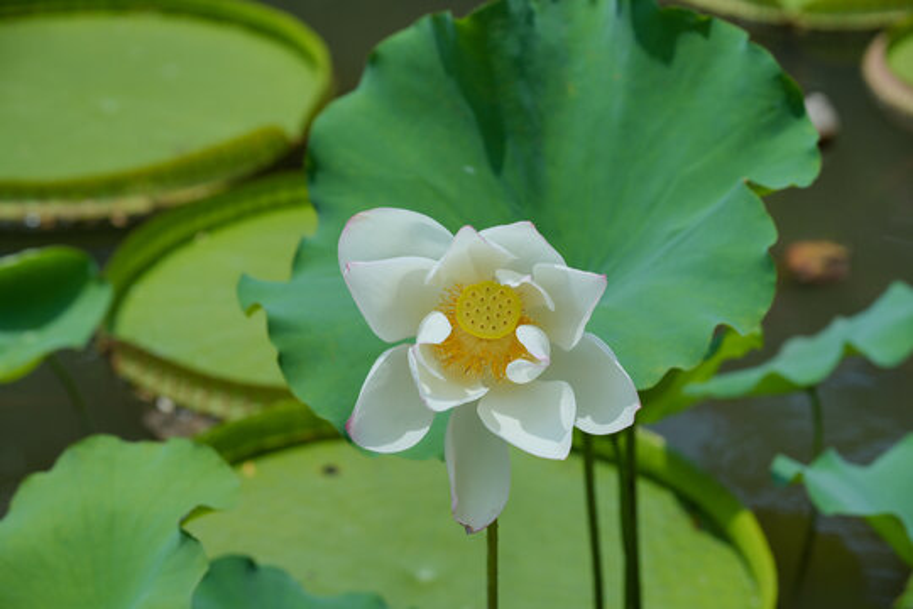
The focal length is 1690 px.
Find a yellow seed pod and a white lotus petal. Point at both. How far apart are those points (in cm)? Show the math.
Yellow seed pod: pixel (489, 310), depth ≈ 79.6 cm
White lotus petal: pixel (475, 471), depth ≈ 78.2 cm
Gap in the image plane ≈ 7.5 cm
Depth gap = 79.6 − 78.2 = 1.4 cm
Total distance = √(gap in the image plane² + depth gap²) = √(7.5² + 1.4²) = 7.6 cm
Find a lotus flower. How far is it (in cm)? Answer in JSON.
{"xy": [477, 347], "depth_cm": 79.4}
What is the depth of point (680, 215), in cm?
93.7
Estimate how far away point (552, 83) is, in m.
0.993
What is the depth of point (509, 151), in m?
0.979
